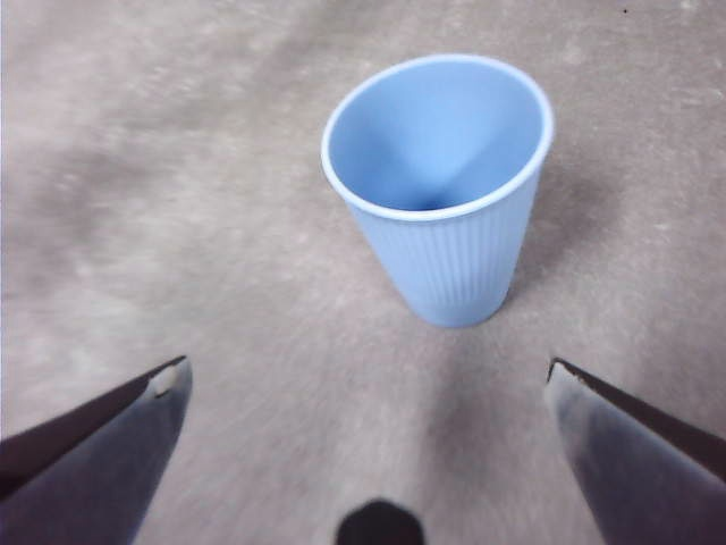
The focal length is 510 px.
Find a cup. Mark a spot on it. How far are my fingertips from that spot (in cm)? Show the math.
Where the fingertips would meet: at (371, 369), depth ≈ 13.4 cm
Cup: at (437, 144), depth ≈ 23.1 cm
Ahead = object depth − fingertip depth = 23.1 − 13.4 = 9.7 cm
Right of the fingertips ≈ 3.0 cm
Down from the fingertips ≈ -8.3 cm
Distance = √(ahead² + right² + down²) = √(9.7² + 3.0² + (-8.3)²) = 13.1 cm
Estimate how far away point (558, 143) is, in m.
0.305
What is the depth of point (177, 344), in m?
0.287
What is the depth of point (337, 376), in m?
0.256
